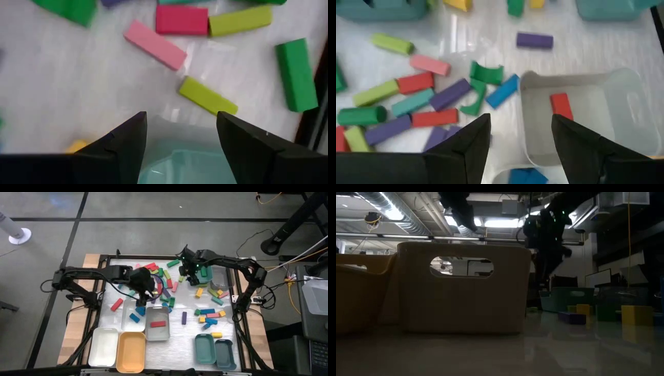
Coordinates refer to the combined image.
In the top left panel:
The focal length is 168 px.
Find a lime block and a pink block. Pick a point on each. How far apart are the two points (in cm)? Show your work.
Lime block: pixel (207, 95), depth ~ 20.2 cm
Pink block: pixel (155, 45), depth ~ 19.5 cm
Difference across the image ~ 8.6 cm
Depth difference = 20.2 - 19.5 = 0.7 cm
Straight-line distance = sqrt(difference across the image**2 + depth difference**2) = sqrt(8.6**2 + 0.7**2) = 8.6 cm
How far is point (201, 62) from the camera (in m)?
0.216
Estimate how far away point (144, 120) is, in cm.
10.1
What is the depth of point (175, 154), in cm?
22.1
